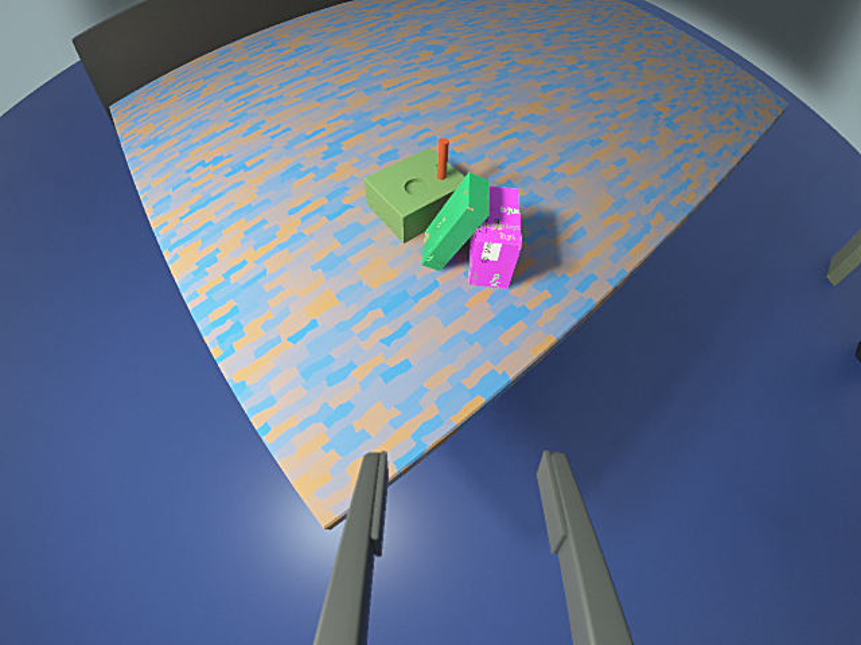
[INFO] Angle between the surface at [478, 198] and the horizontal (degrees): 23
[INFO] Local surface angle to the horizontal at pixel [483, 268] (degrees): 90
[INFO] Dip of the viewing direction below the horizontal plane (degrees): 62
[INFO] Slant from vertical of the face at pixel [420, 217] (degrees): 1
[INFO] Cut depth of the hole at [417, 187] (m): 0.005
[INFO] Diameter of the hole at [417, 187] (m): 0.026
